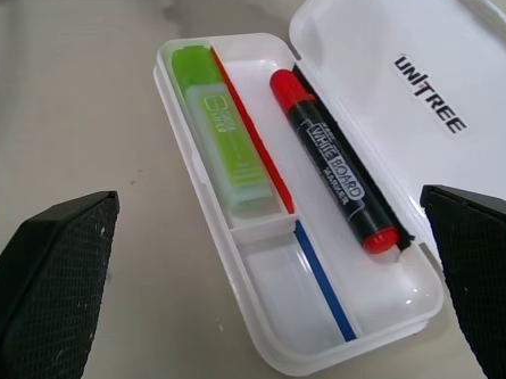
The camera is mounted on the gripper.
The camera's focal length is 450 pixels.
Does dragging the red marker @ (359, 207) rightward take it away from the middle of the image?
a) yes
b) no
a

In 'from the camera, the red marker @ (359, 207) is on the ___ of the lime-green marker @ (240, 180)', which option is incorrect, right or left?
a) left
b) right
a

